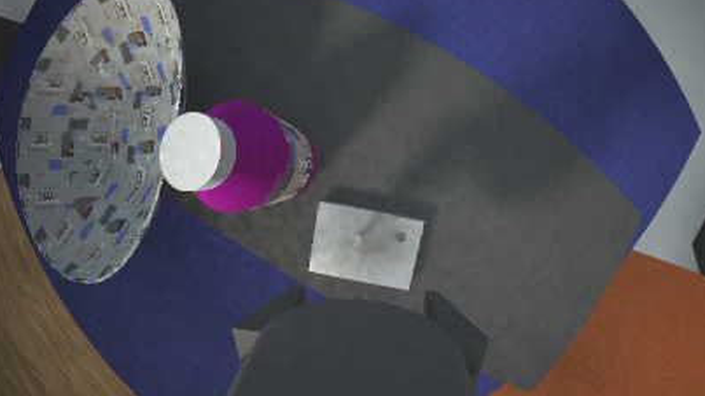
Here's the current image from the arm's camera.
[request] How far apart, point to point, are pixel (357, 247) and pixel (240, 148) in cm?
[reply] 11
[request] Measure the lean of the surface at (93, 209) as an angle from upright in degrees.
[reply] 40
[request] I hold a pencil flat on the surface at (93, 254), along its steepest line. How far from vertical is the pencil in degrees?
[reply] 34
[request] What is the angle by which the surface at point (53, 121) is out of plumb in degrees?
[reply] 37
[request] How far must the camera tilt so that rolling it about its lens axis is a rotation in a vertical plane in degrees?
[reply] 84
